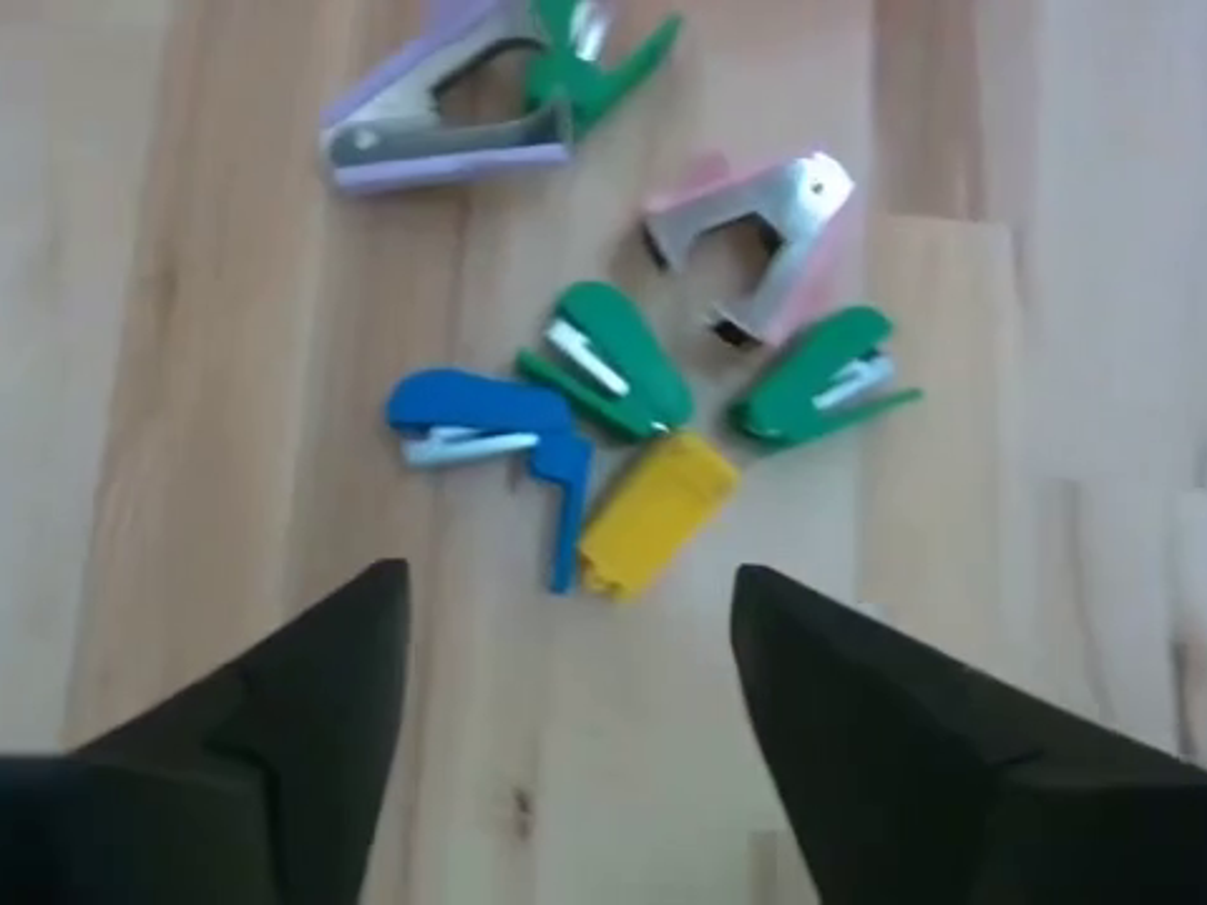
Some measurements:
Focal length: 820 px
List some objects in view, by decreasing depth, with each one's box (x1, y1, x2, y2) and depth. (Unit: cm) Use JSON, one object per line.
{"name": "pink staple remover", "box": [644, 153, 855, 347], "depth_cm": 18.6}
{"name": "green mini stapler", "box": [526, 0, 684, 138], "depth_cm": 18.5}
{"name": "purple staple remover", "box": [322, 0, 571, 194], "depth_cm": 18.4}
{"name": "green mini stapler", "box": [732, 307, 920, 450], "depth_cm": 17.9}
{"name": "green mini stapler", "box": [515, 282, 694, 442], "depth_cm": 17.9}
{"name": "blue mini stapler", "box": [385, 370, 591, 593], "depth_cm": 17.4}
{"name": "yellow mini stapler", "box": [578, 432, 739, 601], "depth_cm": 16.9}

